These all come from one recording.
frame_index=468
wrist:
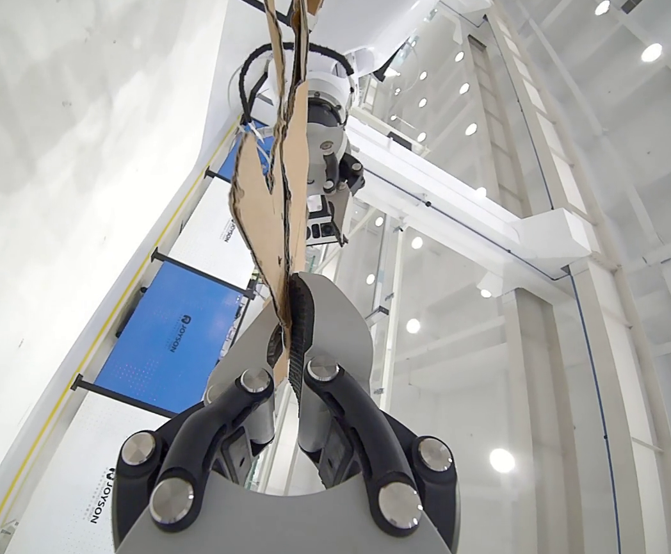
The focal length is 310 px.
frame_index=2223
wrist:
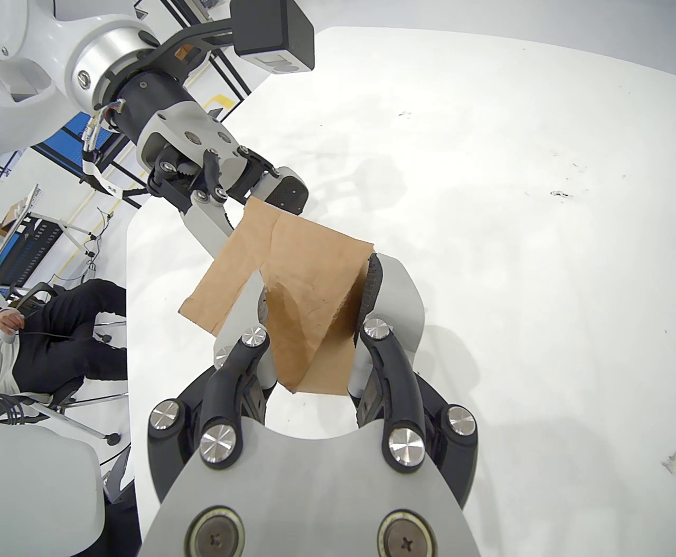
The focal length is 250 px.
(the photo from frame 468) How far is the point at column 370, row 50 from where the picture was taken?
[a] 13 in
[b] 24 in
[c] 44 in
[a]
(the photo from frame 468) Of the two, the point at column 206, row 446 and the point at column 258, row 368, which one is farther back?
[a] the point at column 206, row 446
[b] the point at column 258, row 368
[b]
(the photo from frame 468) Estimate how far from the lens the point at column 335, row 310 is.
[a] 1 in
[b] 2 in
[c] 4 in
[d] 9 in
[c]
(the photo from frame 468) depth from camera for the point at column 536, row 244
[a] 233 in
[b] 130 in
[b]
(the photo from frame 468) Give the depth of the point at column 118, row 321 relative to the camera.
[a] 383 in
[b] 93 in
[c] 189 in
[b]
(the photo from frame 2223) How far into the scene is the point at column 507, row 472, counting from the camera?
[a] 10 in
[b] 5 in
[b]
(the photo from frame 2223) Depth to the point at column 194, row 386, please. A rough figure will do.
3 in
